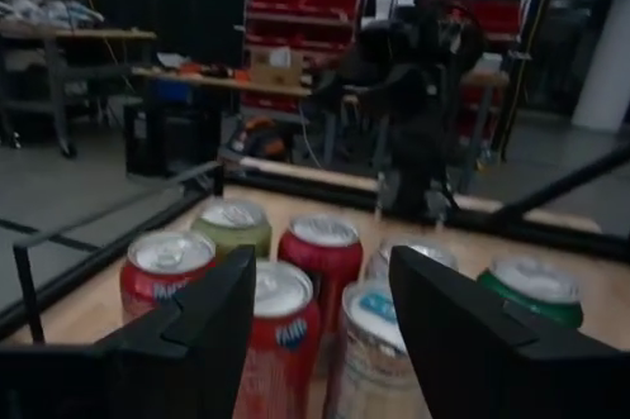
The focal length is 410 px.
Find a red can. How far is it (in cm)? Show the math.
Position in the image: (173, 256)
Opposite edges: (121, 287), (207, 238)
Apparent size = √((207 - 121)² + (287 - 238)²) = 99 px
True size ≈ 6.1 cm
Distance from the camera = focal length × true size / apparent size = 410 × 6.1 / 99 = 25.3 cm
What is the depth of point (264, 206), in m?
0.754
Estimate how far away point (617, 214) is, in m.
2.987
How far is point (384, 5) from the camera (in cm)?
237.2
